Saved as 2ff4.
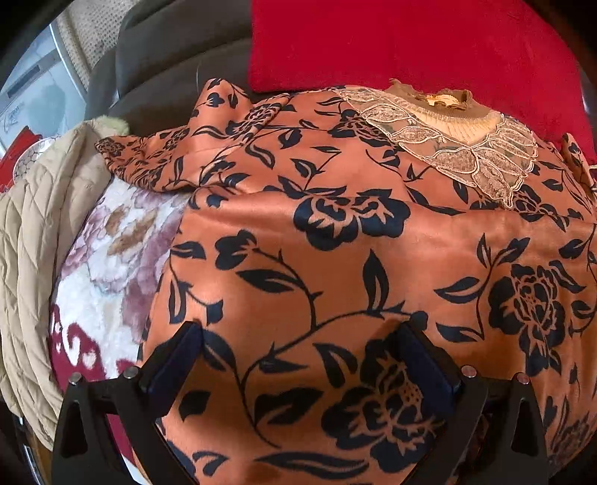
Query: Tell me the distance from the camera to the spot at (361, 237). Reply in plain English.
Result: Close to 4.6 inches.
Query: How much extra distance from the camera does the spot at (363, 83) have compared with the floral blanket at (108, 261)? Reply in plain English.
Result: The spot at (363, 83) is 3.9 inches farther back.
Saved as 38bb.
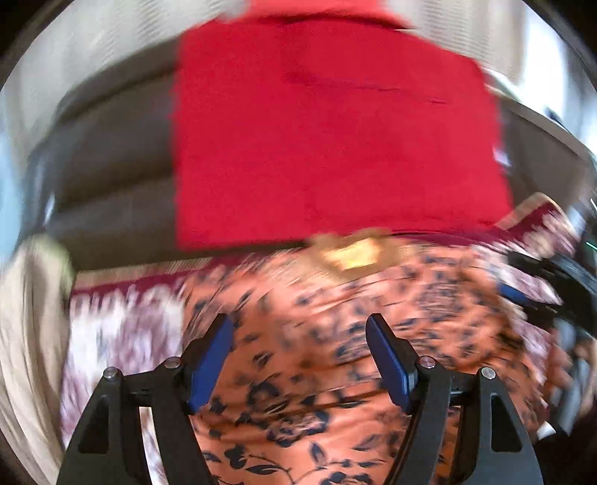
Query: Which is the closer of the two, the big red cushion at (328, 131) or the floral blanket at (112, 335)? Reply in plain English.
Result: That's the floral blanket.
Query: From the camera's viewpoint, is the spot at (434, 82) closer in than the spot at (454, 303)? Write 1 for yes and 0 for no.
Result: 0
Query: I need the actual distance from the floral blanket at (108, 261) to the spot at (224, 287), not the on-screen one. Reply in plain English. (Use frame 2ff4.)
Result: About 6.3 inches apart.
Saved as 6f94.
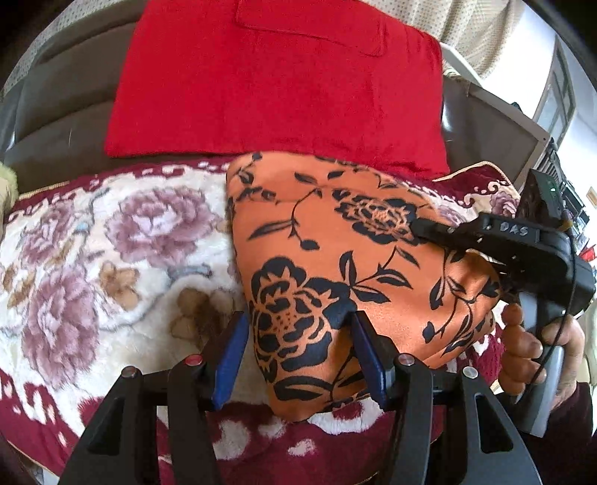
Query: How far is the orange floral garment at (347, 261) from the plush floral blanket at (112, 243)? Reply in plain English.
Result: approx 10.1 inches
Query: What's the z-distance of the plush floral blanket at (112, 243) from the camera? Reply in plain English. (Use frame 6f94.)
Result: I'd estimate 8.0 inches.
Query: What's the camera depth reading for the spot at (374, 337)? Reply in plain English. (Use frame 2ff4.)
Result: About 3.7 inches from the camera.
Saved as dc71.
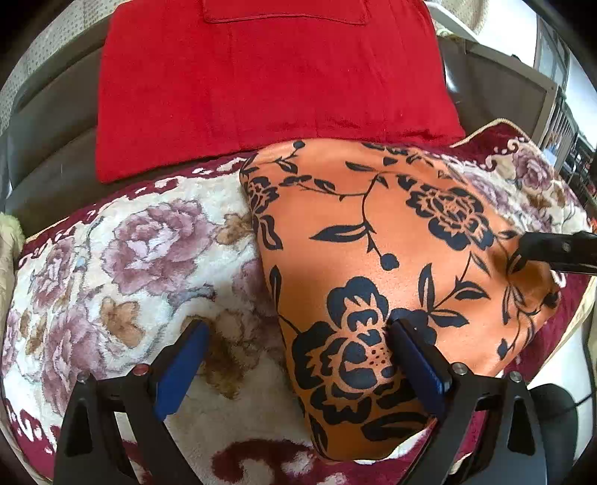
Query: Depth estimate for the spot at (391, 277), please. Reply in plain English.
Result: Somewhere near 5.2 inches.
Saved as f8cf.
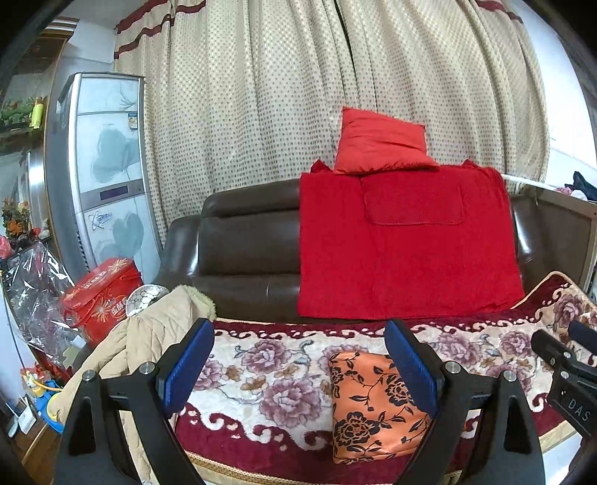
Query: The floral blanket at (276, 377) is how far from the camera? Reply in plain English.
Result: Depth: 18.6 inches.
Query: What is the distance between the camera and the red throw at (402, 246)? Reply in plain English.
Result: Looks like 27.1 inches.
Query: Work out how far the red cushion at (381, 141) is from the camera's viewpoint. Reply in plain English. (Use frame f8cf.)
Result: Around 31.4 inches.
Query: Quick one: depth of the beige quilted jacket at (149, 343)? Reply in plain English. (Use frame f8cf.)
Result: Maybe 16.4 inches.
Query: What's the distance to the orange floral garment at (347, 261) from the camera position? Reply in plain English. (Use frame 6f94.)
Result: 5.8 inches from the camera.
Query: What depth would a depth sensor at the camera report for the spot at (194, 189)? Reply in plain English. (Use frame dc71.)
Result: 11.3 inches.
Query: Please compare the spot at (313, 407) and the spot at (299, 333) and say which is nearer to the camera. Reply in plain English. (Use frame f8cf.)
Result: I'd say the spot at (313, 407).
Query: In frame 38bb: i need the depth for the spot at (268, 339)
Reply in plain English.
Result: The camera is 9.7 inches from the spot at (268, 339).
